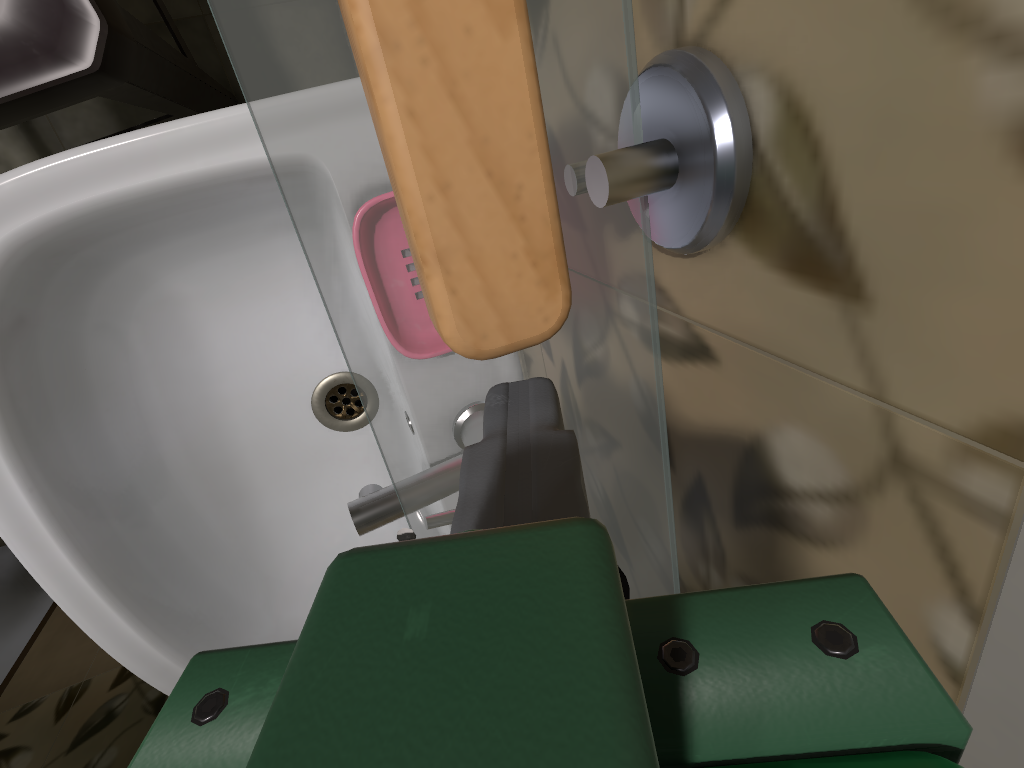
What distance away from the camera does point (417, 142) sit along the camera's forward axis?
10.6 centimetres

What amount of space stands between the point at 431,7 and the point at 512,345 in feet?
0.235

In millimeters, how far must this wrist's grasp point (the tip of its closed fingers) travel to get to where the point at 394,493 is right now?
246

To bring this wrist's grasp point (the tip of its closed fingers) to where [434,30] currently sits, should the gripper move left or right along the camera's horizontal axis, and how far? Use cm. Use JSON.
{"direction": "left", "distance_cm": 2.0}

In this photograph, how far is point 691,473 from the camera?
0.221 metres

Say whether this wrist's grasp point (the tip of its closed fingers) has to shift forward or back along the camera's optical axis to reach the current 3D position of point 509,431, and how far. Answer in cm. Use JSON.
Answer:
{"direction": "back", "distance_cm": 2.9}

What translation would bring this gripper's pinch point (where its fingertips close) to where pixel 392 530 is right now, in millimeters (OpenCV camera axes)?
(-145, 161, 446)

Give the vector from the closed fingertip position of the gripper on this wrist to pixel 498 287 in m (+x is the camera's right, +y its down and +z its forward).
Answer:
(-0.008, -0.034, -0.034)

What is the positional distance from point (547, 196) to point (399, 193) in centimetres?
3.3

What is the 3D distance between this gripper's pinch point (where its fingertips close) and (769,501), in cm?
8.9

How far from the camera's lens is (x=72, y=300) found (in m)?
0.375

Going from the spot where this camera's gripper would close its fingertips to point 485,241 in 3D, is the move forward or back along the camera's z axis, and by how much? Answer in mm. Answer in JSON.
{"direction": "back", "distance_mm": 39}

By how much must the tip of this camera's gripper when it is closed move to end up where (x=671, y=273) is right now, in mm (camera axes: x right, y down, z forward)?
(53, -51, 29)

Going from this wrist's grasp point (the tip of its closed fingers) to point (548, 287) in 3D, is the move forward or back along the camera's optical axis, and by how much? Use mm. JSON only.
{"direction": "back", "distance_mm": 30}

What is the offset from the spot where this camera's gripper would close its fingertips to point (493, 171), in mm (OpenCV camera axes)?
(-9, -57, -45)

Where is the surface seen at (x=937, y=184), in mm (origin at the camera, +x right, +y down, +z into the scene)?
(78, -37, 95)

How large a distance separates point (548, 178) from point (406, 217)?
0.034 m

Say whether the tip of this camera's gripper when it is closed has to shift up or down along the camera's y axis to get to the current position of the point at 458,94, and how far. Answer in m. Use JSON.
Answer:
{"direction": "up", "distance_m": 0.070}

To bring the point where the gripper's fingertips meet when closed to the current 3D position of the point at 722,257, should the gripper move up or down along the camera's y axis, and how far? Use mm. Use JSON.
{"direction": "up", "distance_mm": 49}

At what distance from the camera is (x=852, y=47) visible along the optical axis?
0.102m
